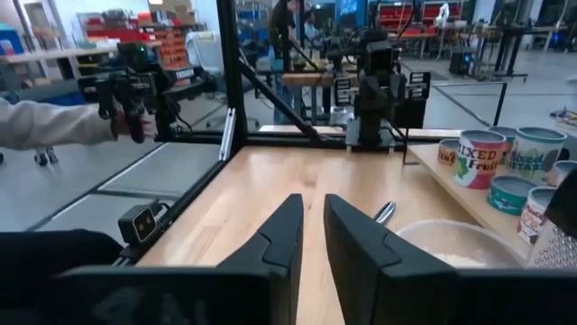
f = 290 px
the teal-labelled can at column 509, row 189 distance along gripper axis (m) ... 0.286
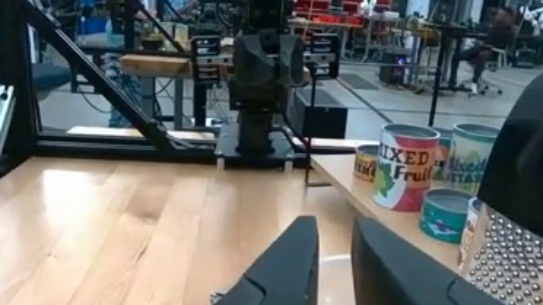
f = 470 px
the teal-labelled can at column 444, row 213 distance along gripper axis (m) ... 0.315
